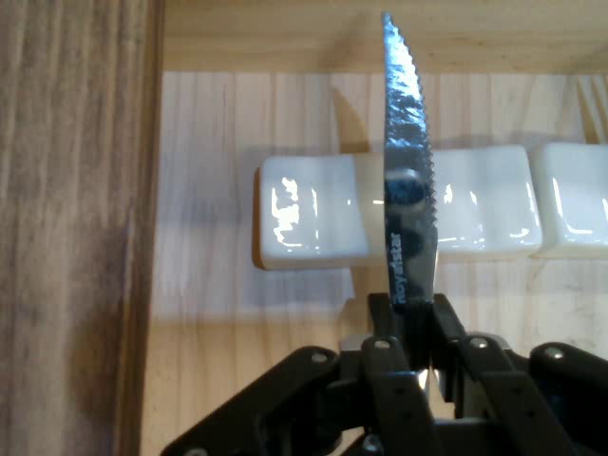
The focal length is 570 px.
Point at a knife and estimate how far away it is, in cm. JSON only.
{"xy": [410, 230], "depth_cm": 17.1}
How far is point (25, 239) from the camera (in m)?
0.125
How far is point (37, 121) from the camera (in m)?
0.131
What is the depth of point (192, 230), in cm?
23.3
